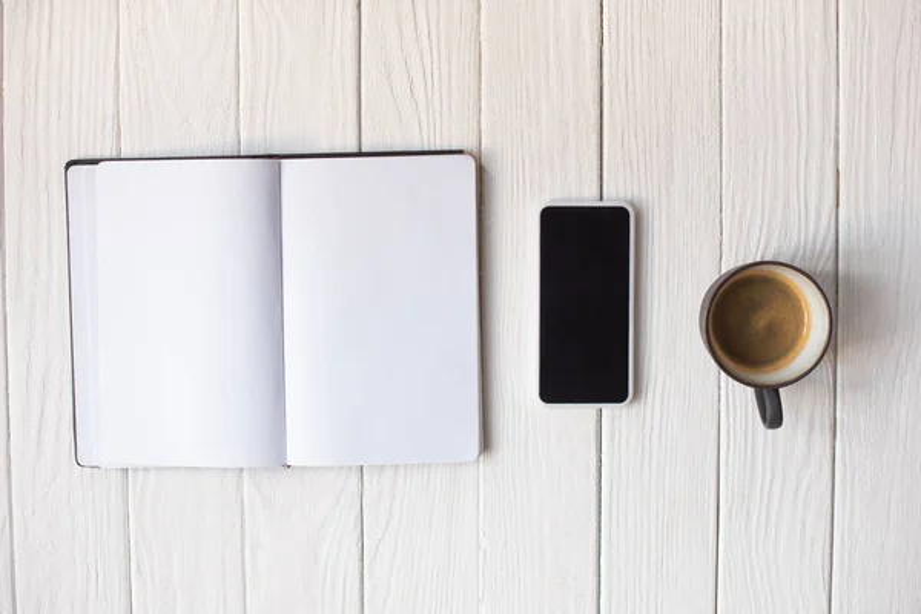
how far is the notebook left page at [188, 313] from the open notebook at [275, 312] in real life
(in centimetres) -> 6.1
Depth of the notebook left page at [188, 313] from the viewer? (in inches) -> 27.0
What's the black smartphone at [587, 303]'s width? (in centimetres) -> 6.4
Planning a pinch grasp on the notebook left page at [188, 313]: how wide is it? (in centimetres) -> 12.8
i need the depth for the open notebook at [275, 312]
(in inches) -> 27.1
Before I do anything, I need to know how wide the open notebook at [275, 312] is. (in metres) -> 0.281
